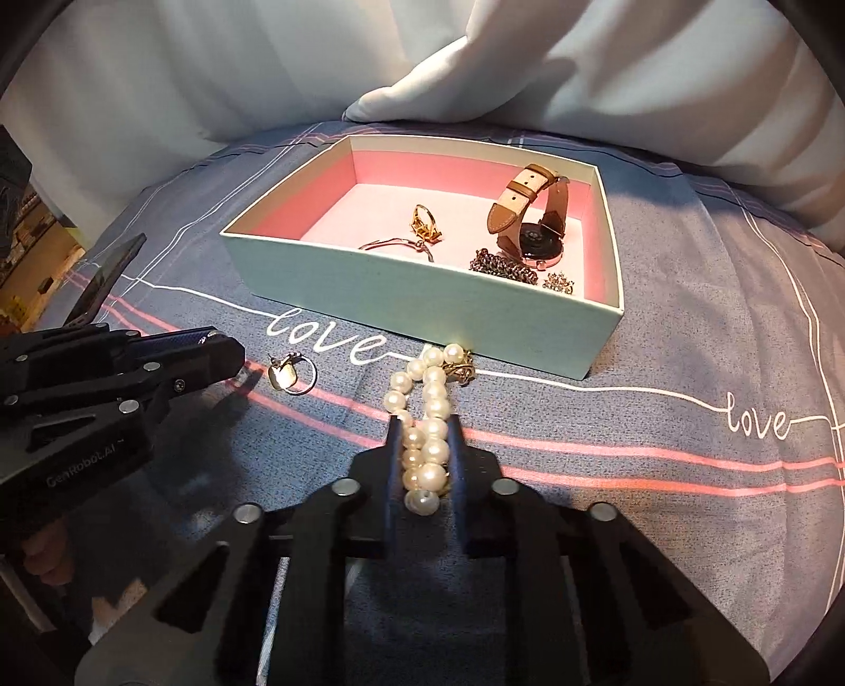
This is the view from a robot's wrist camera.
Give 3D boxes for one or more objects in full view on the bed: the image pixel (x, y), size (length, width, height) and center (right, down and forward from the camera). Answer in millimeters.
- light blue box: [537, 327], [208, 161, 45], [6, -79, 185] mm

